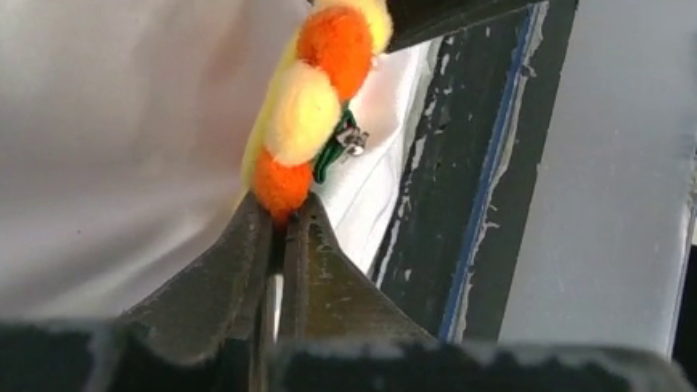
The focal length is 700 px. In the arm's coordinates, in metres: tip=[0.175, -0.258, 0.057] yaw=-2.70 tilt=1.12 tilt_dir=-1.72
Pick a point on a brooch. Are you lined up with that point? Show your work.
Brooch: at (312, 87)
Where the gripper would land if lowered vertically: (163, 184)
Error right in the picture ~ -0.017 m, after correcting for the viewing angle (in raw pixels, the point is right of the landing spot)
Error up in the picture ~ 0.025 m
Picture right, in the arm's axes = (cos(yaw), sin(yaw)) = (cos(-2.70), sin(-2.70)) = (-0.904, -0.427)
Picture up, in the arm's axes = (-sin(yaw), cos(yaw)) = (0.427, -0.904)
Move = error right * picture right + error up * picture up = -0.017 * (-0.904, -0.427) + 0.025 * (0.427, -0.904) = (0.026, -0.015) m
New position = tip + move = (0.175, -0.258) + (0.026, -0.015) = (0.201, -0.273) m
Length of the move = sqrt(0.026**2 + (-0.015)**2) = 0.030 m
Lined up (within 0.02 m)? 0.030 >= 0.02, so no
